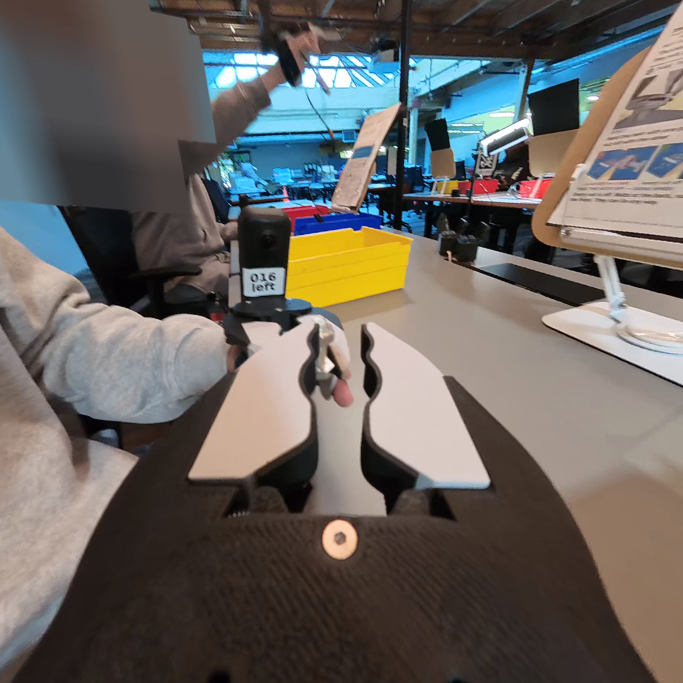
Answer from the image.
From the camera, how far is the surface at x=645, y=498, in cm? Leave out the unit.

21.5

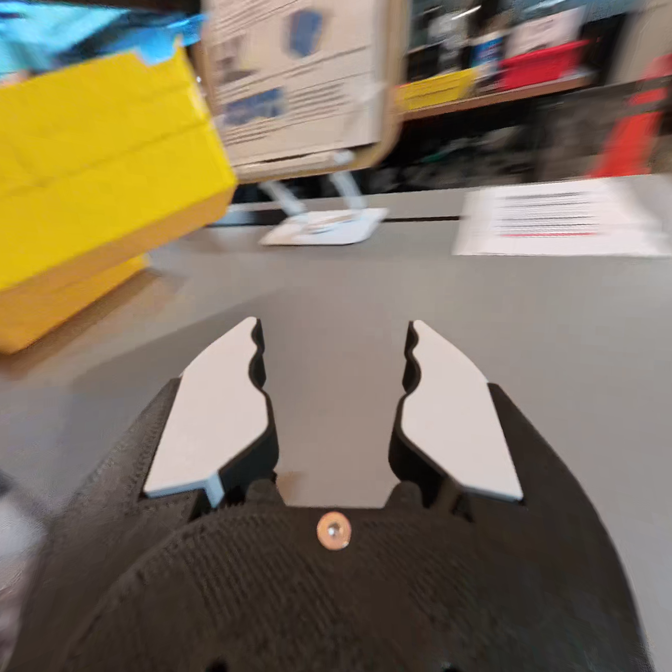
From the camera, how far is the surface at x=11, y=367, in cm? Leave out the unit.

41.2

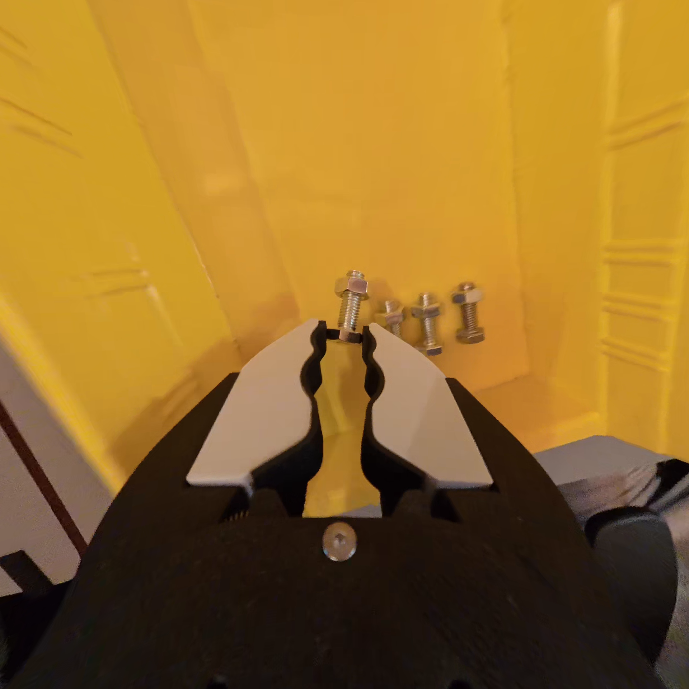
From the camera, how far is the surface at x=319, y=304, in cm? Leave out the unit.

17.6

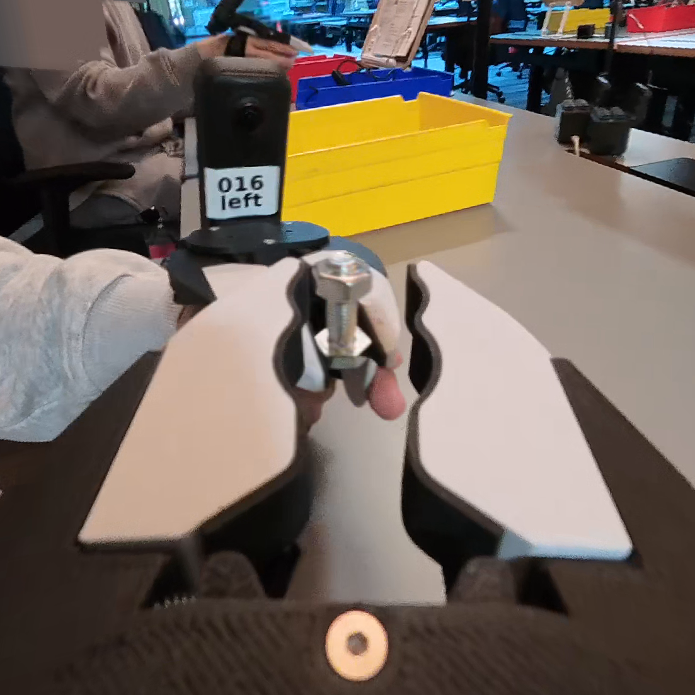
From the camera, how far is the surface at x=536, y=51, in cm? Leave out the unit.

273.8

